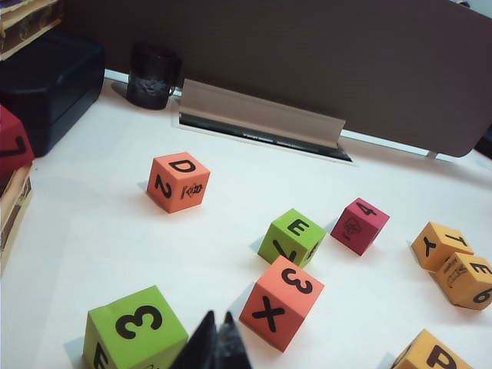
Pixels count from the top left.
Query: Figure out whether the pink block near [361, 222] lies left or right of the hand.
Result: right
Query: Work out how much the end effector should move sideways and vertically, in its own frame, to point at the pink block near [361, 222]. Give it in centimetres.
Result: right 15.0 cm, down 18.8 cm
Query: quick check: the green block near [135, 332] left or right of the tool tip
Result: left
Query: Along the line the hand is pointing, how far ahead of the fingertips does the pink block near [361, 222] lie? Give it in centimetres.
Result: about 31.8 cm
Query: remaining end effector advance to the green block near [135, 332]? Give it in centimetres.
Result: about 9.2 cm
